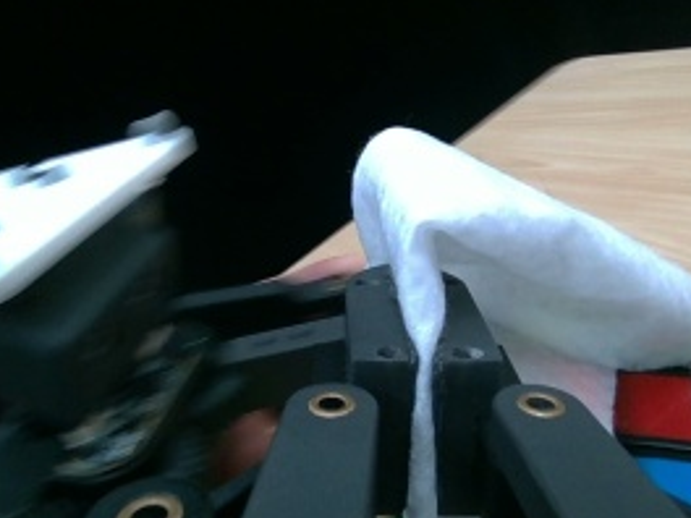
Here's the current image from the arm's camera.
In the real scene, pixel 378,77 and pixel 501,255 are separated by 112 centimetres, point to point.
Pixel 501,255 sits 9 centimetres from the camera.
Looking through the camera, pixel 367,357 is about 8 centimetres away.
Relative to the camera, pixel 684,304 sits at a depth of 10 centimetres.
The depth of pixel 496,74 exceeds that of pixel 446,221 by 123 centimetres.
Seen from the camera, pixel 318,398 lies at a depth of 7 centimetres.
The camera sees pixel 378,77 at a depth of 115 centimetres.
In the real scene, pixel 446,221 and pixel 367,357 are separated by 3 centimetres, point to point.
